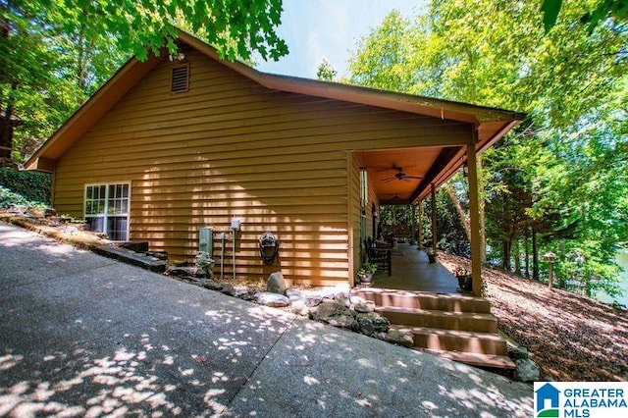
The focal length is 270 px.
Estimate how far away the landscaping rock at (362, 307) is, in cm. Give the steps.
Edges: (353, 306), (374, 306)
Actual size ~ 34.2 cm
Size in the image = 374 - 353 = 21 px
Depth = focal length * actual size / size in the image = 270 * 34.2 / 21 = 439.7 cm
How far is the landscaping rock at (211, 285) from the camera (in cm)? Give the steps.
Edges: (204, 282), (223, 288)
Actual size ~ 32.3 cm
Size in the image = sqrt((223 - 204)**2 + (288 - 282)**2) = 20 px
Depth = focal length * actual size / size in the image = 270 * 32.3 / 20 = 436.1 cm
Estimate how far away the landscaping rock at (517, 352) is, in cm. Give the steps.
Edges: (508, 352), (528, 353)
Actual size ~ 27.7 cm
Size in the image = sqrt((528 - 508)**2 + (353 - 352)**2) = 20 px
Depth = focal length * actual size / size in the image = 270 * 27.7 / 20 = 373.9 cm
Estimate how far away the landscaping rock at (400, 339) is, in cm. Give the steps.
Edges: (385, 334), (413, 341)
Actual size ~ 39.6 cm
Size in the image = sqrt((413 - 385)**2 + (341 - 334)**2) = 29 px
Depth = focal length * actual size / size in the image = 270 * 39.6 / 29 = 368.7 cm
